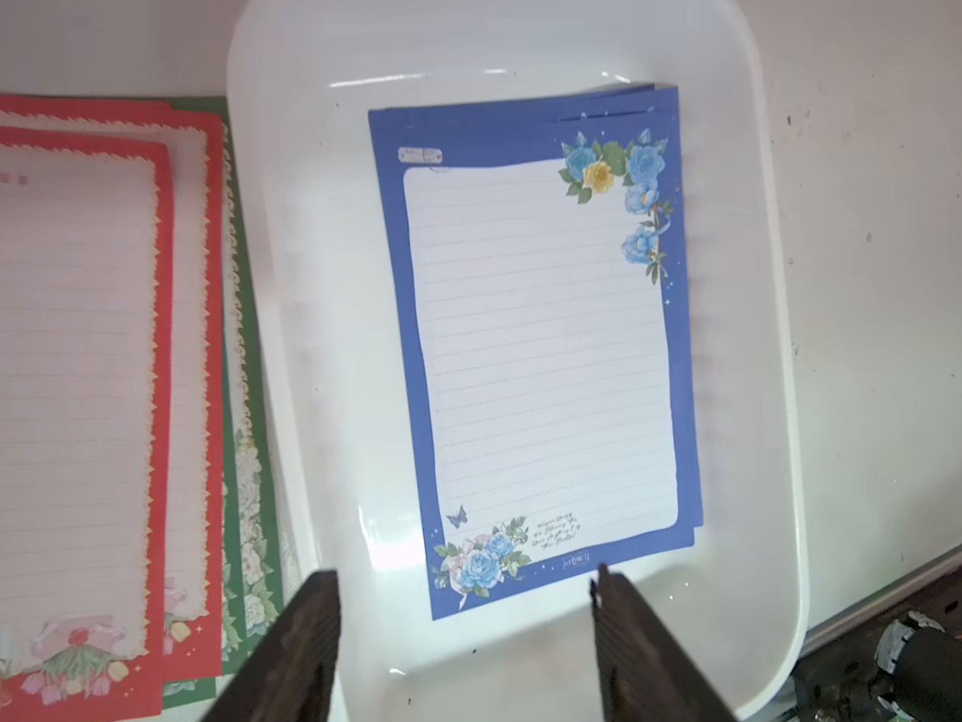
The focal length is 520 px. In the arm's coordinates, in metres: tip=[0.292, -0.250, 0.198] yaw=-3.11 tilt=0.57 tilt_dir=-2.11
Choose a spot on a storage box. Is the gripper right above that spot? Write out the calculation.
Storage box: at (773, 337)
Spot straight below the gripper: (347, 416)
Offset right in the picture ≈ 0.229 m
Offset up in the picture ≈ 0.037 m
Picture right, in the arm's axes = (cos(yaw), sin(yaw)) = (cos(-3.11), sin(-3.11)) = (-1.000, -0.032)
Picture up, in the arm's axes = (-sin(yaw), cos(yaw)) = (0.032, -1.000)
Move = offset right * picture right + offset up * picture up = 0.229 * (-1.000, -0.032) + 0.037 * (0.032, -1.000) = (-0.228, -0.044) m
Goal = tip + move = (0.292, -0.250) + (-0.228, -0.044) = (0.064, -0.294) m
Distance to move = sqrt((-0.228)^2 + (-0.044)^2) = 0.232 m
Lined up (within 0.02 m)? 0.232 >= 0.02, so no
